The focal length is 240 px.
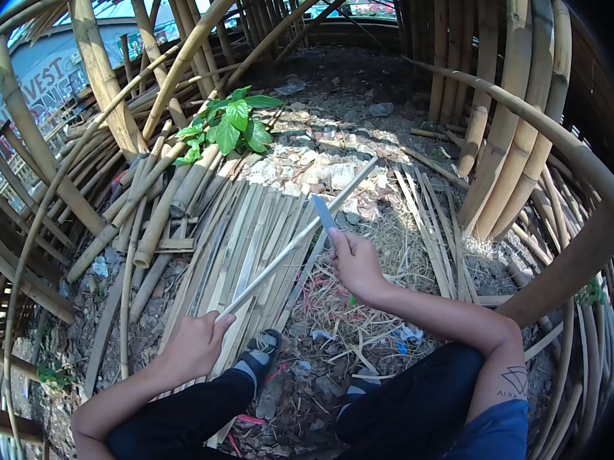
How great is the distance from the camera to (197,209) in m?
0.94

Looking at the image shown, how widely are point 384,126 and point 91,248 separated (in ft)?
6.07

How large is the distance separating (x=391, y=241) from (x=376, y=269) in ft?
1.80

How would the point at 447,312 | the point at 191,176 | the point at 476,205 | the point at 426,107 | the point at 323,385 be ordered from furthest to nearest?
1. the point at 426,107
2. the point at 191,176
3. the point at 476,205
4. the point at 323,385
5. the point at 447,312

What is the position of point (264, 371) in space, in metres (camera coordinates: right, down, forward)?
(-0.111, 0.393, 0.565)

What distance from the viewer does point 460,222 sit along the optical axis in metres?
0.79

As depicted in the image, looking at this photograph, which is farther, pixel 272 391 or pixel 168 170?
pixel 168 170

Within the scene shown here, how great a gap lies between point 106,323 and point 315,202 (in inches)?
39.92

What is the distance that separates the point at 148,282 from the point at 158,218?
0.26 metres

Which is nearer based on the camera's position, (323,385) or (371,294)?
(371,294)

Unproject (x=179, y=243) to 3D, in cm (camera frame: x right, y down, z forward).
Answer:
(-47.8, 5.0, 79.7)

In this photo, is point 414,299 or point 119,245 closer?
point 414,299

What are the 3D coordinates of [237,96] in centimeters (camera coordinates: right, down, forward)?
(-32.4, -65.0, 97.9)

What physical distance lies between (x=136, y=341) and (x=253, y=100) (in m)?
1.22

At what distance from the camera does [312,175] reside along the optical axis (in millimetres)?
1108

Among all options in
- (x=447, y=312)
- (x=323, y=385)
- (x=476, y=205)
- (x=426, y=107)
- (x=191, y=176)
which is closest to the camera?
(x=447, y=312)

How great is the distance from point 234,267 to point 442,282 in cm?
68.6

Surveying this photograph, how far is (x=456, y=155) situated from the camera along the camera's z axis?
43.12 inches

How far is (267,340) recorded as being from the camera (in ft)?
1.98

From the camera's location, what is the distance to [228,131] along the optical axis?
1.02 meters

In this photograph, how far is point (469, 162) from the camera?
3.282 ft

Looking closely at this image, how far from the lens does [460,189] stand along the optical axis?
1019 mm

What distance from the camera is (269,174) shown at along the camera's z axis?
3.775 feet
